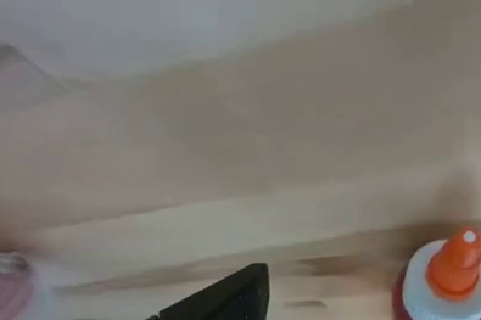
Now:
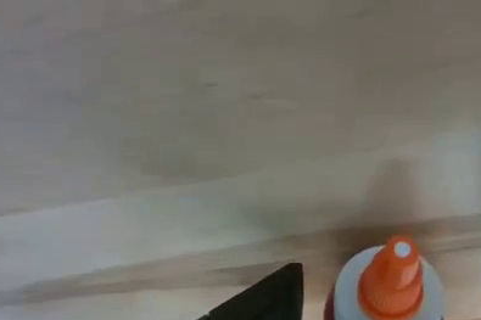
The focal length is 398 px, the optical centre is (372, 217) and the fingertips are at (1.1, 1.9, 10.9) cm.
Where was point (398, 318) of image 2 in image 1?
[459, 295]
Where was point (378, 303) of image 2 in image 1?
[444, 280]
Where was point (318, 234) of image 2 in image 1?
[389, 230]
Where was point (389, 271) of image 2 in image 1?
[456, 253]
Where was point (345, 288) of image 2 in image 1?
[413, 272]
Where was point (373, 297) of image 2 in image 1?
[439, 275]
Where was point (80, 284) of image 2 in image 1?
[187, 271]
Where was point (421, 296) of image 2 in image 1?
[478, 278]
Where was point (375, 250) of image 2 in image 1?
[439, 242]
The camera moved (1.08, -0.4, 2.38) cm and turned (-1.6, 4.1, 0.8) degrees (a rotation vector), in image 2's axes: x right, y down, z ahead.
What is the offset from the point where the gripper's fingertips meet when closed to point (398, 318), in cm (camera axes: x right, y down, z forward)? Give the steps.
Same point in image 1: (459, 295)
Lens distortion: small
Without the rotation = (459, 295) rotated by (1.6, -4.1, -0.8) degrees = (430, 282)
Parallax in y = 282 − 318 = -36 px
Pixels from centre = 282 − 217 = 65 px
Depth = (focal length × move down − pixels from centre × move ahead) / parallax = (398 × (-0.4) − 65 × 2.38) / (-36) = (-159.2 − 154.7) / (-36) = -313.9 / (-36) = 8.7 cm
Right of the camera = (x − centre x) × depth / focal length = (398 − 372) × 8.7 / 398 = 0.6 cm
Down from the camera = (y − centre y) × depth / focal length = (318 − 217) × 8.7 / 398 = 2.2 cm
Offset = (right, down, depth) − fingertips = (0.6, 2.2, 8.7) − (1.1, 1.9, 10.9) = (-0.5, 0.3, -2.2) cm
Between the fingers? yes
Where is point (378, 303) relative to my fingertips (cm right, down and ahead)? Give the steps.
Same point in image 1: (444, 280)
Lens distortion: small
Without the rotation = (444, 280) rotated by (1.6, -4.1, -0.8) degrees = (415, 267)
Parallax in x = 415 − 378 = 37 px
Pixels from centre = 415 − 372 = 43 px
Depth = (focal length × move right − pixels from centre × move ahead) / parallax = (398 × 1.08 − 43 × 2.38) / 37 = (429.84 − 102.34) / 37 = 327.5 / 37 = 8.9 cm
Right of the camera = (x − centre x) × depth / focal length = (378 − 372) × 8.9 / 398 = 0.1 cm
Down from the camera = (y − centre y) × depth / focal length = (303 − 217) × 8.9 / 398 = 1.9 cm
Offset = (right, down, depth) − fingertips = (0.1, 1.9, 8.9) − (1.1, 1.9, 10.9) = (-1.0, 0.0, -2.0) cm
Between the fingers? yes
